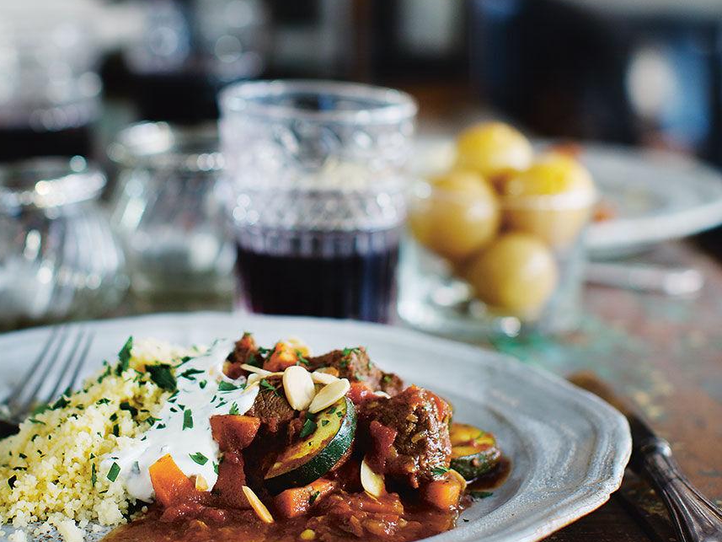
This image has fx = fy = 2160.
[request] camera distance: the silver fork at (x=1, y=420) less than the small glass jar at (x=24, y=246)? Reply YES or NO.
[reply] YES
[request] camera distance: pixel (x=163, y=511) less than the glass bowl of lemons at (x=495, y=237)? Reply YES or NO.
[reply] YES
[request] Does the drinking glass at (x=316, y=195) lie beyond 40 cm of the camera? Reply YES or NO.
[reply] YES
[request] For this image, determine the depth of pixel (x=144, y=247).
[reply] About 101.9 cm
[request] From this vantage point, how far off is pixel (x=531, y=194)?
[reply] About 94.4 cm
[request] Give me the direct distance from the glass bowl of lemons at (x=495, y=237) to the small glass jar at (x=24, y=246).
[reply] About 20.6 cm
